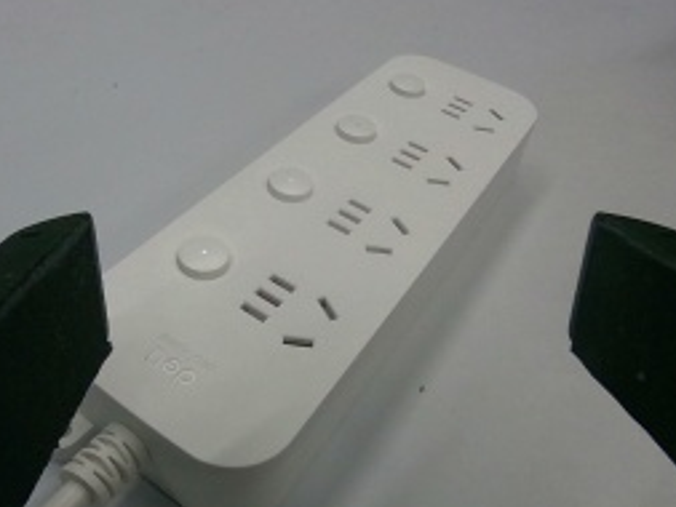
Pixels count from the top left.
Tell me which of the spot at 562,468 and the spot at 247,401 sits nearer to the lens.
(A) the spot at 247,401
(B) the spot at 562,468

A

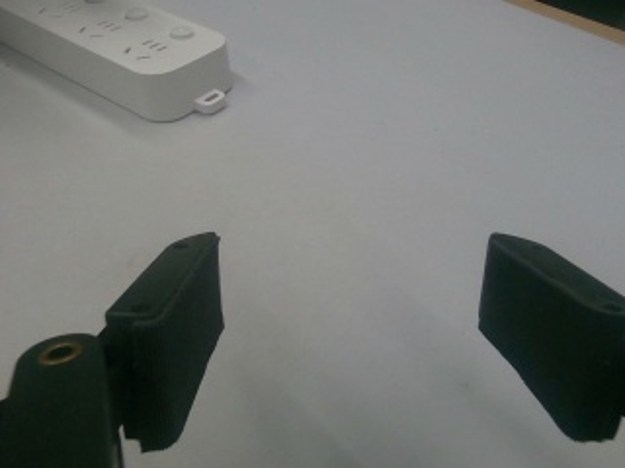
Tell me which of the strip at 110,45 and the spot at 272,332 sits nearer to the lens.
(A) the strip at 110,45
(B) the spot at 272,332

B

